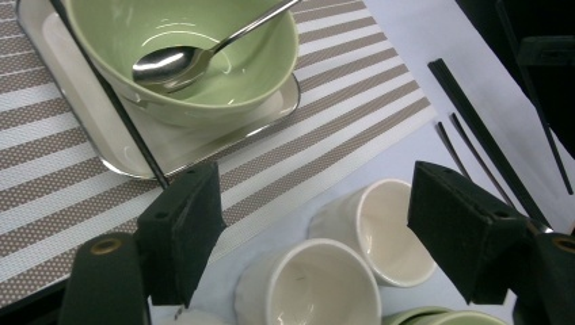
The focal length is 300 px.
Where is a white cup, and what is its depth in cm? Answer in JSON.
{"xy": [376, 205], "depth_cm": 21.1}
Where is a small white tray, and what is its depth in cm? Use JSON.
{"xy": [181, 145], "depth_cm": 20.1}
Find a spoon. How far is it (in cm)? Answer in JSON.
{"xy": [168, 69], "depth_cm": 18.6}
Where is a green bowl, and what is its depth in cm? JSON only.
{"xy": [122, 29], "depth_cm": 18.2}
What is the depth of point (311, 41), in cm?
28.9
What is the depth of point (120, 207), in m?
0.177
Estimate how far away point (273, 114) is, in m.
0.236
